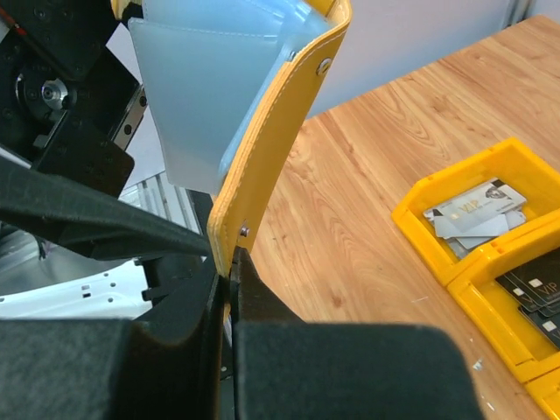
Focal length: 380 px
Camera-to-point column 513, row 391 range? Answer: 43.2 cm.
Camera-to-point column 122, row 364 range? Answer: 3.3 cm.
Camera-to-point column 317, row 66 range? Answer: 12.8 cm.
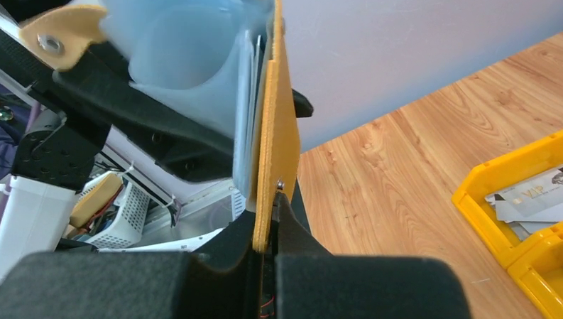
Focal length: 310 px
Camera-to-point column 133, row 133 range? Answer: 18.4 cm.
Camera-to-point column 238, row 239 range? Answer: 8.8 cm.
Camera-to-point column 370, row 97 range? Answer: 68.4 cm.
